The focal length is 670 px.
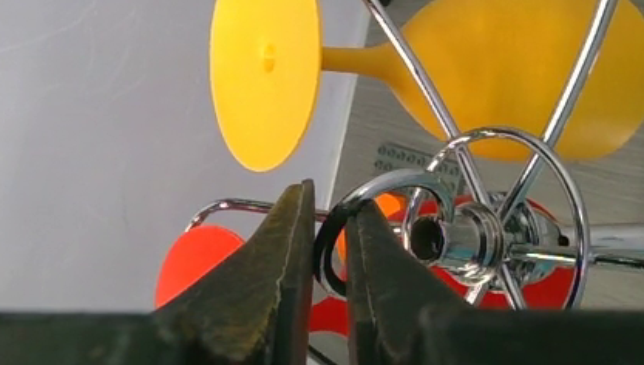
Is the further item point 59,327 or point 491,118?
point 491,118

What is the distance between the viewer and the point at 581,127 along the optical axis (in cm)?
27.0

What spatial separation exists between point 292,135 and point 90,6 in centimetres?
56.7

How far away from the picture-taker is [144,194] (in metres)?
0.78

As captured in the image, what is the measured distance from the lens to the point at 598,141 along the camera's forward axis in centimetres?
27.8

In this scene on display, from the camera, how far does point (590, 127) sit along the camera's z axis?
27.1cm

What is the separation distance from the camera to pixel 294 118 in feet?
0.67

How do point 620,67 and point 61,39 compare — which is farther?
point 61,39

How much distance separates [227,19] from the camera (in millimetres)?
227

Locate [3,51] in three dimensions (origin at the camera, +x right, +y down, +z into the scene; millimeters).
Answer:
(-313, -129, 656)

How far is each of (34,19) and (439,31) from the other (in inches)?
21.27

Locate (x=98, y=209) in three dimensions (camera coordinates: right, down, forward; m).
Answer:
(-0.247, 0.029, 0.748)

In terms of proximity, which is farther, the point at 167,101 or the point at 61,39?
the point at 167,101

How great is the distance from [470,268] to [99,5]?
0.64m

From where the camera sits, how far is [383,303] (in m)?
0.09

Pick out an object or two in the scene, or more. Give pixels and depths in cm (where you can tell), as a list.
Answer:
- rack [488, 225]: 15.2 cm
- yellow glass [519, 61]

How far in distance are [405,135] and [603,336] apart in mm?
704

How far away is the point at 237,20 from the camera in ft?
0.73
